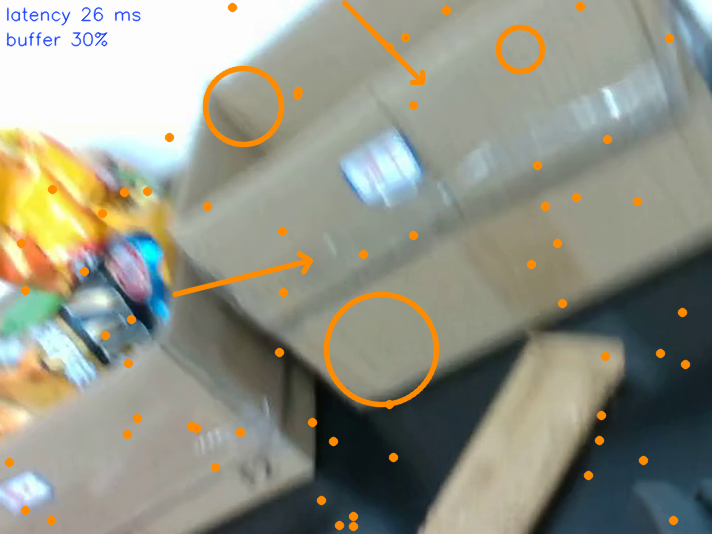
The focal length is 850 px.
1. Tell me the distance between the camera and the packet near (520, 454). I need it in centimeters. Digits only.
42.9
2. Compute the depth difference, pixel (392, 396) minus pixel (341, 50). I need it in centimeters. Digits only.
-9.3
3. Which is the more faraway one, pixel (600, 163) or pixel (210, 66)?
pixel (210, 66)
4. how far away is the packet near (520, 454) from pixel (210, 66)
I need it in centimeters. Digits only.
39.4
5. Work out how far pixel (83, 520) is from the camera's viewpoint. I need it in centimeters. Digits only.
53.3
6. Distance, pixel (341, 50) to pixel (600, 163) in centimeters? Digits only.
26.0
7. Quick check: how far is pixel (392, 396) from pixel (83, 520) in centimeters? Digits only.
21.0
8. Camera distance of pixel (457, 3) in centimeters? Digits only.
61.1
